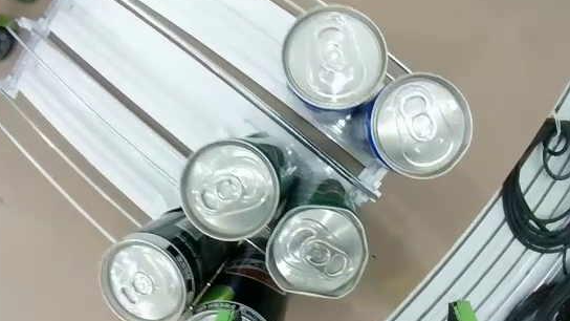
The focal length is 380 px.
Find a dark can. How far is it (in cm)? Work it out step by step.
Location: (156, 270)
Edge pixels: (122, 239), (195, 296)
Span in the image = √((195 − 122)² + (296 − 239)²) = 93 px
Physical span ≈ 5.1 cm
Distance = focal length × physical span ÷ span in the image = 380 × 5.1 ÷ 93 = 20.8 cm
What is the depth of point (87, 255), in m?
0.360
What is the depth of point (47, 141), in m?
0.343
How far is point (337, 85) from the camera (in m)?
0.173
